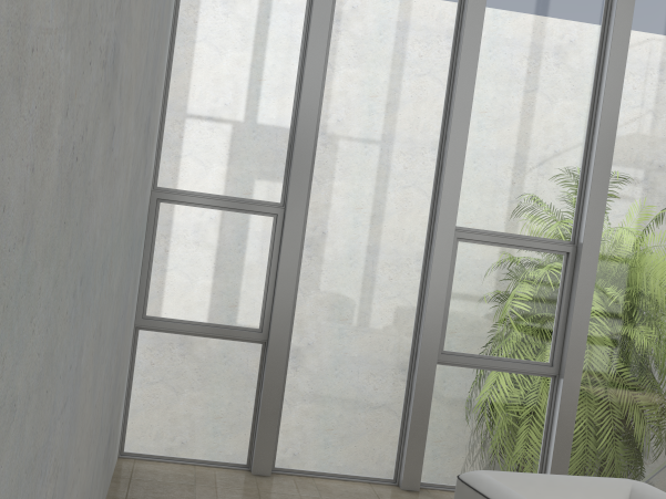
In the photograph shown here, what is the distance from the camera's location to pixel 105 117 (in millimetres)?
2527

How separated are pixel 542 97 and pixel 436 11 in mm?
843

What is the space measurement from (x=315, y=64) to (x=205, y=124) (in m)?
0.74

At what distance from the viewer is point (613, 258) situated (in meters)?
6.21

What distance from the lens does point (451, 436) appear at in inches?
241

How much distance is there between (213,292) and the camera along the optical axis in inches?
231

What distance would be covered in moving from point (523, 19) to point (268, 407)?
2.82 m

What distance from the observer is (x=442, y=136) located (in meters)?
6.02

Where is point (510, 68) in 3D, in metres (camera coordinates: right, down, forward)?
(1.08, -1.11, 6.07)

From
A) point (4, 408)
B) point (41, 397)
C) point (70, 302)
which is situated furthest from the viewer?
point (70, 302)

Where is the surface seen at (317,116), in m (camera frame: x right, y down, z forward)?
(-0.09, -0.78, 5.79)

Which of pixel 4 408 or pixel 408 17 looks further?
pixel 408 17

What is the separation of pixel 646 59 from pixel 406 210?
1.78 m

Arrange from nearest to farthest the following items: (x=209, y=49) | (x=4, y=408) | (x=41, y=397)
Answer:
(x=4, y=408), (x=41, y=397), (x=209, y=49)

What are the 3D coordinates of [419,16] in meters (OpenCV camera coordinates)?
(0.52, -1.41, 5.97)

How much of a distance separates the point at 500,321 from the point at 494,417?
60 cm

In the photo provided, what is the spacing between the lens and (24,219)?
148 centimetres

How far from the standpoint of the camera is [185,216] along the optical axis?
5822 mm

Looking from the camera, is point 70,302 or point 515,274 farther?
point 515,274

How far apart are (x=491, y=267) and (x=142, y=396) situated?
2.27 m

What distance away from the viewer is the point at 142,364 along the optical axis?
5.82 metres

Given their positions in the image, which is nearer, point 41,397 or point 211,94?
point 41,397

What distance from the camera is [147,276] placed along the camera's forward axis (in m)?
5.80
